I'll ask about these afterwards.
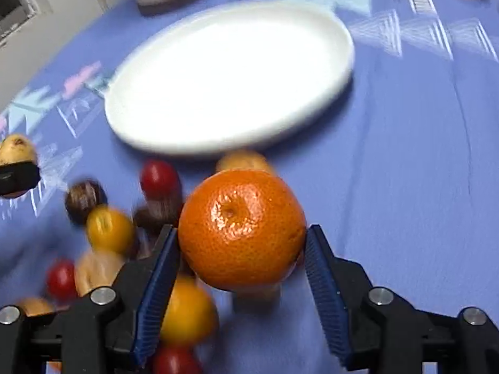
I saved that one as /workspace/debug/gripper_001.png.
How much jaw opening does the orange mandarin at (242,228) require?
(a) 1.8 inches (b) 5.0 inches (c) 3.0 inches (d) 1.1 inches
a
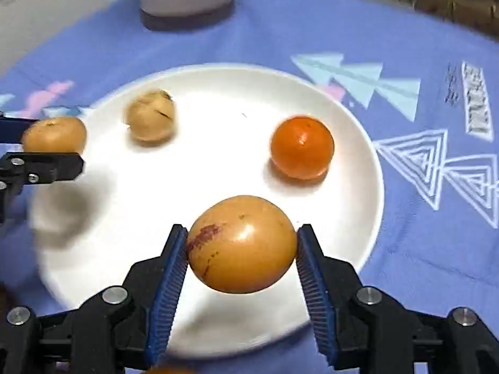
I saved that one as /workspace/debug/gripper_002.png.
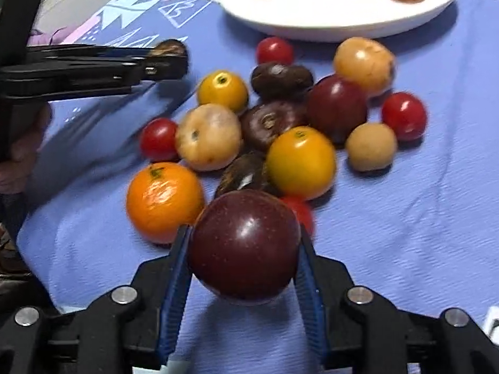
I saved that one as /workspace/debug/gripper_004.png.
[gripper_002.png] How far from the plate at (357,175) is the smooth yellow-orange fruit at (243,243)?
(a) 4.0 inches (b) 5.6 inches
b
